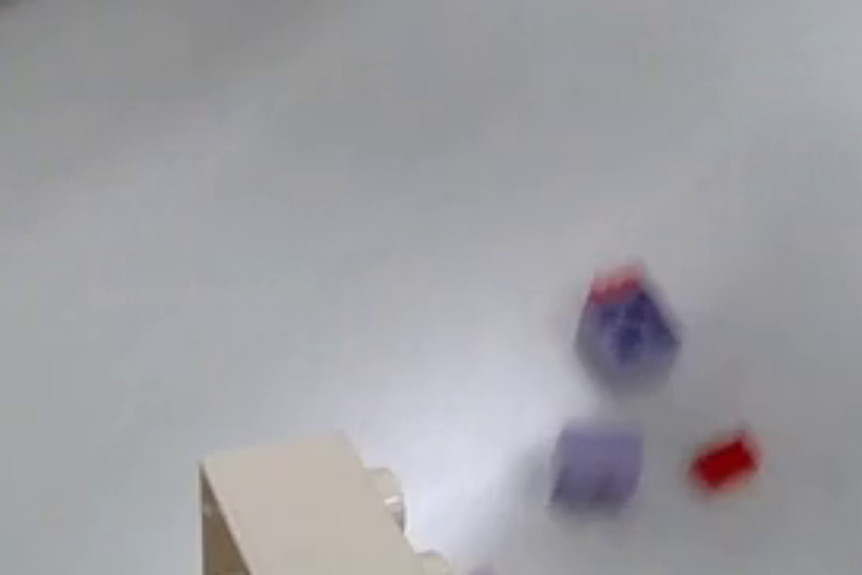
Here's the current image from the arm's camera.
I'm curious how wide the lavender brick near 598,456 is. Report lengths in cm. Number only.
3
what is distance of the lavender brick near 598,456 to the camera
Report lengths in cm. Number only.
48
